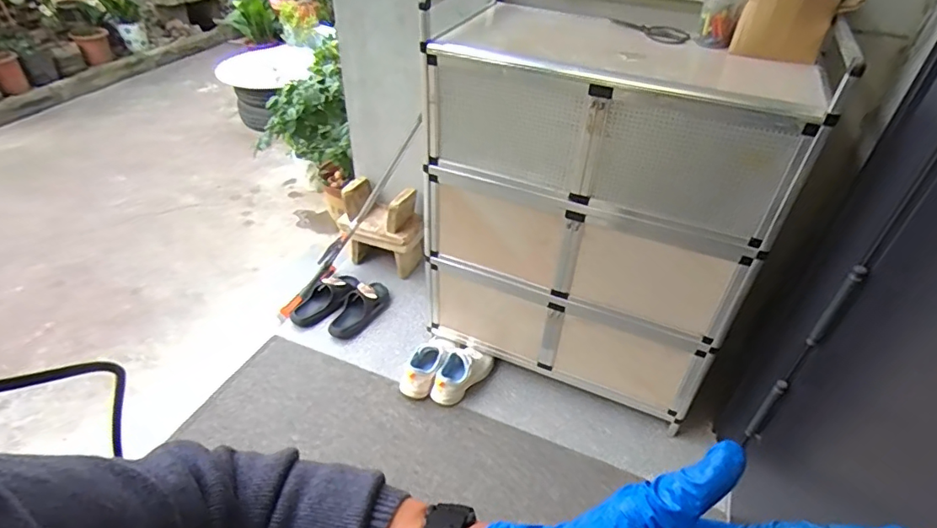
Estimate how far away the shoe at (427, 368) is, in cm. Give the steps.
Edge pixels: (438, 338), (408, 398)
True size parallel to the image plane ~ 21.3 cm
Size in the image = sqrt((438 - 408)**2 + (398 - 338)**2) = 67 px
Focal length ~ 520 px
Depth = focal length * true size / size in the image = 520 * 21.3 / 67 = 165.3 cm
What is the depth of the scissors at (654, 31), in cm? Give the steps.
Edge pixels: (611, 22), (688, 33)
True size parallel to the image plane ~ 19.7 cm
Size in the image = sqrt((688 - 611)**2 + (33 - 22)**2) = 78 px
Depth = focal length * true size / size in the image = 520 * 19.7 / 78 = 131.3 cm
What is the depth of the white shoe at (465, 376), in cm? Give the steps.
Edge pixels: (433, 401), (484, 353)
True size parallel to the image plane ~ 22.1 cm
Size in the image = sqrt((484 - 433)**2 + (401 - 353)**2) = 70 px
Depth = focal length * true size / size in the image = 520 * 22.1 / 70 = 164.2 cm
